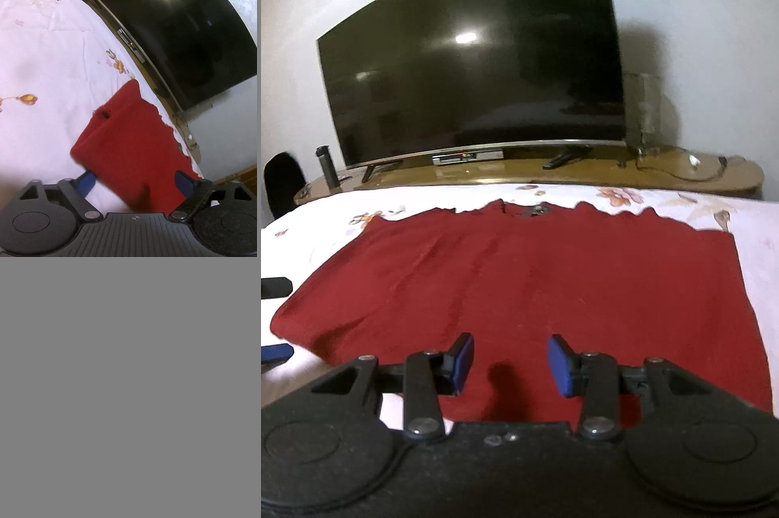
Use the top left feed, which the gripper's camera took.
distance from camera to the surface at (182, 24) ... 62.5 cm
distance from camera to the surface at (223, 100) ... 101.4 cm
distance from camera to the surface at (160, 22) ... 64.8 cm
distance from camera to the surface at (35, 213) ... 5.3 cm
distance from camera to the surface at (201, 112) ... 112.0 cm
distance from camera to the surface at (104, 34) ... 28.7 cm
